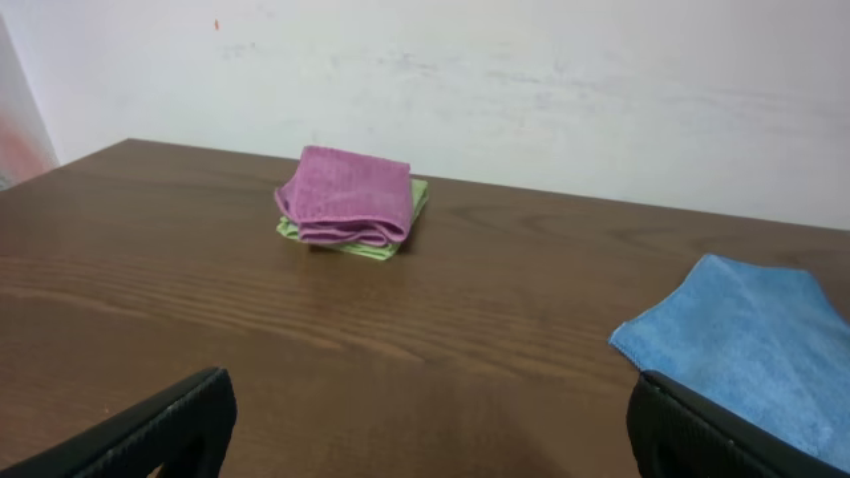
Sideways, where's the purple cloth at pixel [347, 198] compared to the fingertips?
Left: 3.1 in

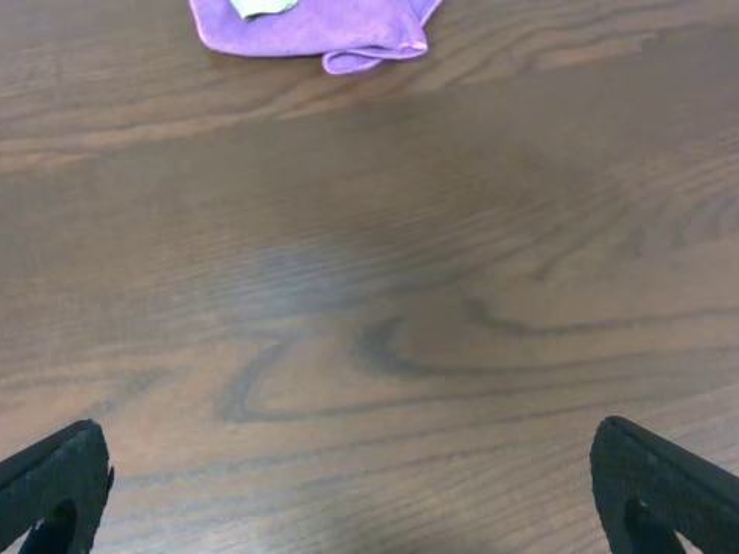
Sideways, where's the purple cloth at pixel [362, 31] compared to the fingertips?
Right: 0.5 in

